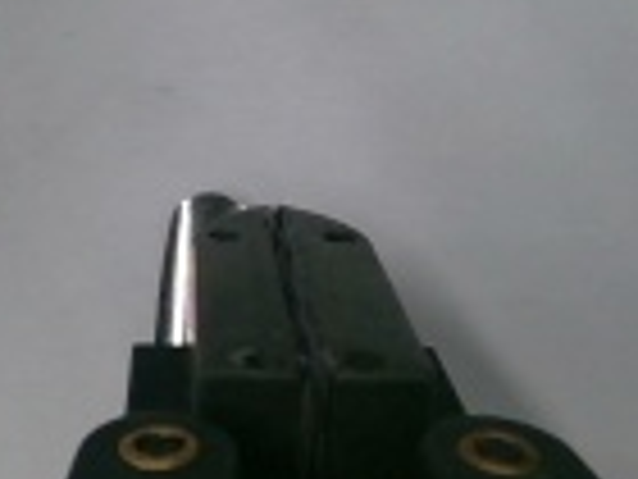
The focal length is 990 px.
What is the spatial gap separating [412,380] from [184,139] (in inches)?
2.46

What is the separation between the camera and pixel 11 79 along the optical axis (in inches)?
5.09

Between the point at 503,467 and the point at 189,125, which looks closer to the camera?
the point at 503,467

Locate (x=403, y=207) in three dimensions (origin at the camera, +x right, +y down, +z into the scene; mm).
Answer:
(10, -4, 120)

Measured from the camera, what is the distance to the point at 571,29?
12.7 cm

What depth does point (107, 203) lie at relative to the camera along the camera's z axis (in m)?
0.122

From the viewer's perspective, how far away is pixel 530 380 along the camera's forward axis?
0.366 ft

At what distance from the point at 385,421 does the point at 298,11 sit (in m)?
0.073

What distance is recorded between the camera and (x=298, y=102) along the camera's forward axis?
12.6cm

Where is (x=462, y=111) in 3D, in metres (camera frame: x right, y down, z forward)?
(0.017, -0.016, 0.124)

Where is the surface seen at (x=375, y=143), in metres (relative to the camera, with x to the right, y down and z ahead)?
(0.007, -0.012, 0.123)

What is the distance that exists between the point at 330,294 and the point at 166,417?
0.73 inches

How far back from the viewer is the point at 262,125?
0.125m

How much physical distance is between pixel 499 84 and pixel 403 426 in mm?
64

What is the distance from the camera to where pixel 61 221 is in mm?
121

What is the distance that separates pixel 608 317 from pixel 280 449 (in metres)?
0.055

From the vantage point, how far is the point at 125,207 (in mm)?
122

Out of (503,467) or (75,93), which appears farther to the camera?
(75,93)

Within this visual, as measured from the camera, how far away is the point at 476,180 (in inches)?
4.74

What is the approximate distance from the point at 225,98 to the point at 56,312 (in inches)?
1.36

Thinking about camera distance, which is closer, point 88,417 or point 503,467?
point 503,467
